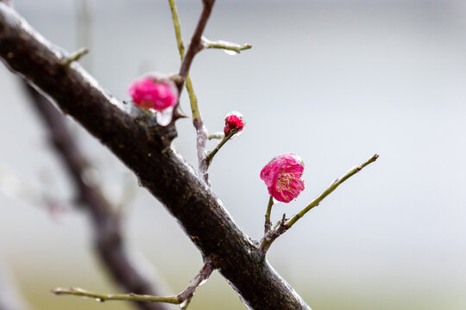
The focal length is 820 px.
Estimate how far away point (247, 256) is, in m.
0.331
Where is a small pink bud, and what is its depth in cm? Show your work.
Location: (154, 93)
Opposite edges: (128, 90), (177, 96)
Size in pixels = sqrt((177 - 128)**2 + (96 - 90)**2) = 49 px
Real size ~ 1.8 cm
Distance from the camera = focal length * real size / size in pixels = 820 * 1.8 / 49 = 30.1 cm
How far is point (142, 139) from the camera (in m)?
0.299
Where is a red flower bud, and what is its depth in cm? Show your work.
Location: (284, 176)
Opposite edges: (281, 201), (286, 153)
Size in pixels = sqrt((286 - 281)**2 + (201 - 153)**2) = 48 px
Real size ~ 2.1 cm
Distance from the camera = focal length * real size / size in pixels = 820 * 2.1 / 48 = 35.9 cm
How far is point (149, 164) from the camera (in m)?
0.303
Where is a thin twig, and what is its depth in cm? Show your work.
Location: (115, 296)
Opposite edges: (52, 291), (179, 301)
Size in pixels = sqrt((179 - 52)**2 + (301 - 291)**2) = 127 px
Real size ~ 4.6 cm
Distance from the camera = focal length * real size / size in pixels = 820 * 4.6 / 127 = 29.7 cm
